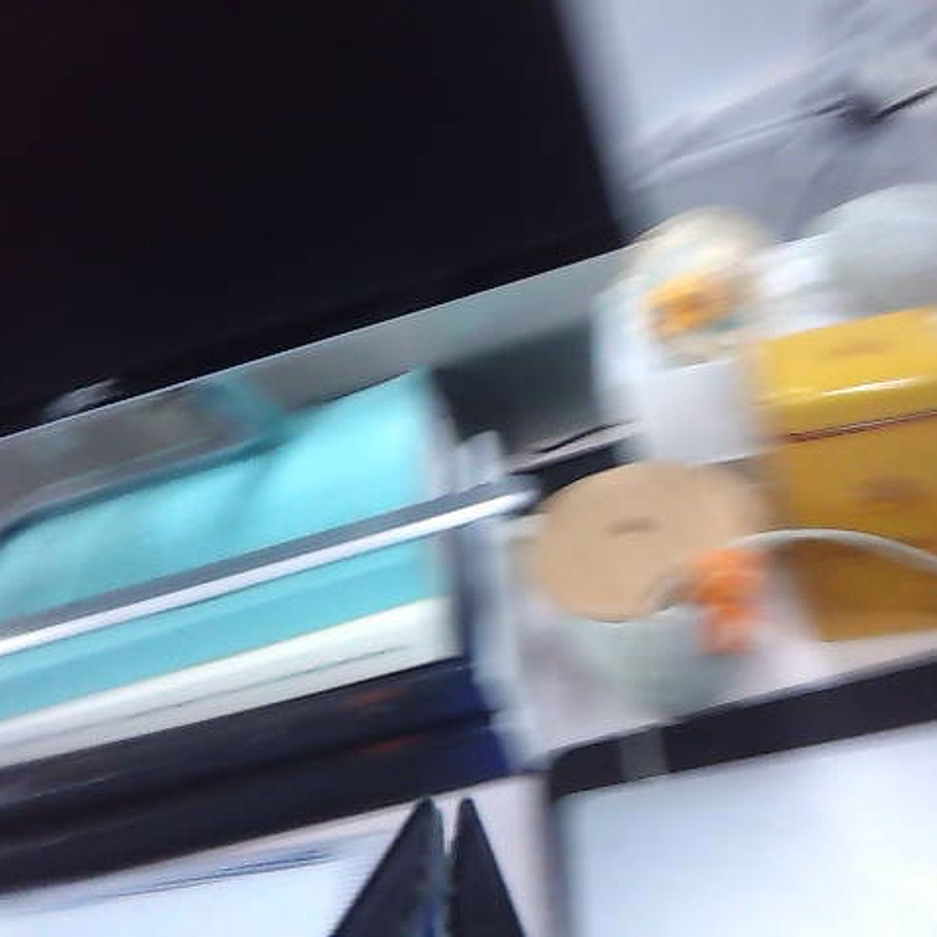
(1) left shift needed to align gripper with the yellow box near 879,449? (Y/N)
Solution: N
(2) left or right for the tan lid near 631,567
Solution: right
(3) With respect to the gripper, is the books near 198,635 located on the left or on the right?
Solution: left
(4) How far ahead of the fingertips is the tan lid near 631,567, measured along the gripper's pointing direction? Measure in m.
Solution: 0.237
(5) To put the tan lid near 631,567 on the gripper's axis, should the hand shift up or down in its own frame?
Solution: down
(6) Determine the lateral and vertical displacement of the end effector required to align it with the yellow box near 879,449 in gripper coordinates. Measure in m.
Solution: right 0.142; down 0.100
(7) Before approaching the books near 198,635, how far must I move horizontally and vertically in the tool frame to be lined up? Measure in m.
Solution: left 0.149; down 0.194
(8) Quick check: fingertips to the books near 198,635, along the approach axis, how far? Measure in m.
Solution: 0.238
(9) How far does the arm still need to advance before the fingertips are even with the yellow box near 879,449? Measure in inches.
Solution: 9.8
